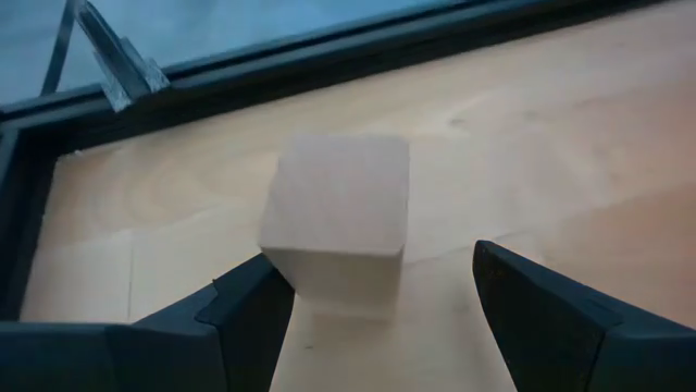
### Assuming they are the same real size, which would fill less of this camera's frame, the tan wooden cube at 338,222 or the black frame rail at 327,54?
the black frame rail

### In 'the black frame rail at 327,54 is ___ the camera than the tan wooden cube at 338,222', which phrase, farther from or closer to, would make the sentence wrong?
closer to

